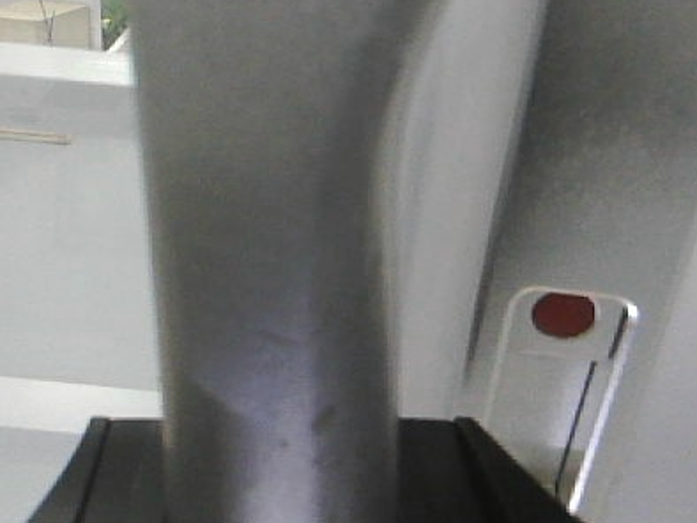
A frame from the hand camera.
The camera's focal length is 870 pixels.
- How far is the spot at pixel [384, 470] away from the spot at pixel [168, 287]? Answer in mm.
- About 27 mm.
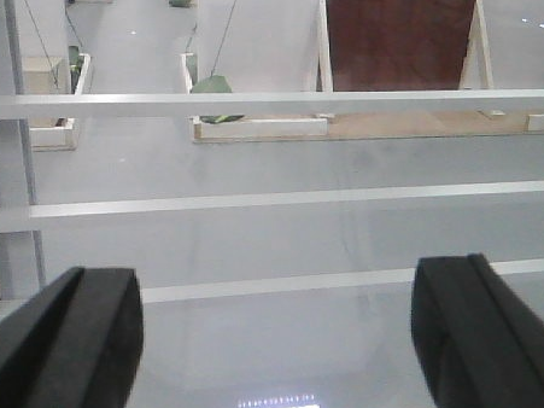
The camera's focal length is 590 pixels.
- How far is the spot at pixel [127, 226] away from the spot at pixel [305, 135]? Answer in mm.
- About 123 mm.
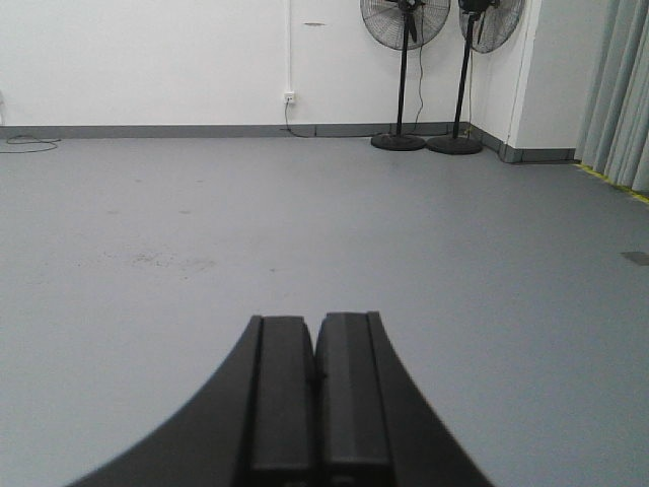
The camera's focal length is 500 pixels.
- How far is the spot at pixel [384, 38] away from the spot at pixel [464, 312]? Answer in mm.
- About 2391 mm.
